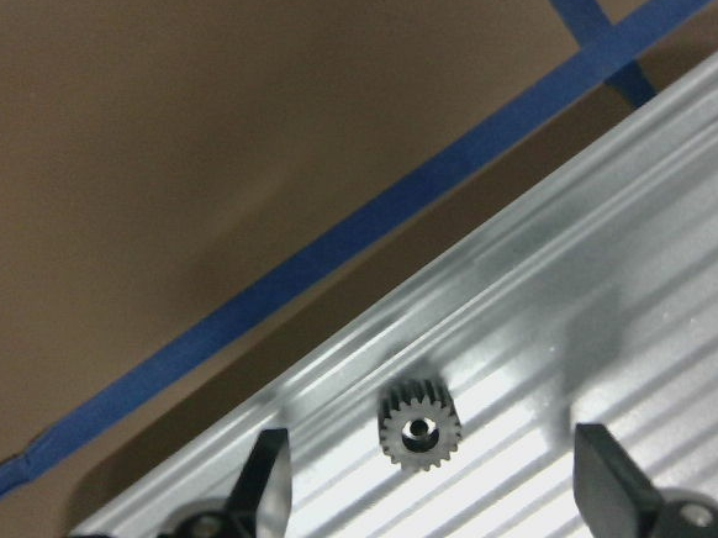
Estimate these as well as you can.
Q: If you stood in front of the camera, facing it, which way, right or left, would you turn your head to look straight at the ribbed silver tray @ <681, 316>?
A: Left.
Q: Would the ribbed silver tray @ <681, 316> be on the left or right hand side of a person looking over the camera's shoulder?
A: Right.
